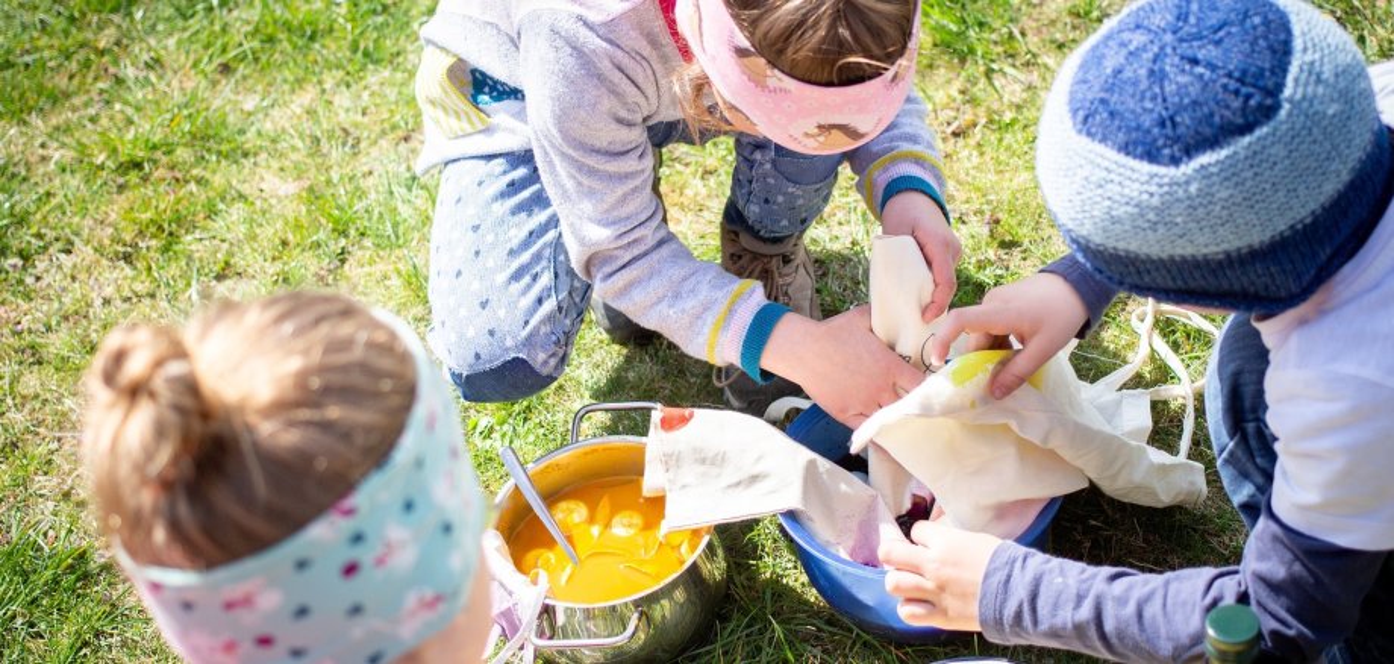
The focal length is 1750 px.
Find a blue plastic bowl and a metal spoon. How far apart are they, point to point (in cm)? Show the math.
Blue plastic bowl: pixel (870, 582), depth ≈ 136.6 cm
Metal spoon: pixel (535, 499), depth ≈ 144.8 cm
Gap in the image plane ≈ 27.5 cm
Depth gap = 144.8 - 136.6 = 8.2 cm
Distance = √(gap in the image plane² + depth gap²) = √(27.5² + 8.2²) = 28.7 cm
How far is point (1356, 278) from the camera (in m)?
1.101
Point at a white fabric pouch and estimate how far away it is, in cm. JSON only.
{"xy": [1015, 428], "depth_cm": 137.9}
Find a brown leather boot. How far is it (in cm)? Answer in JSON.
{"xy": [781, 288], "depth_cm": 172.2}
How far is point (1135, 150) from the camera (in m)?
1.064
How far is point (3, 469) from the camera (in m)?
1.768
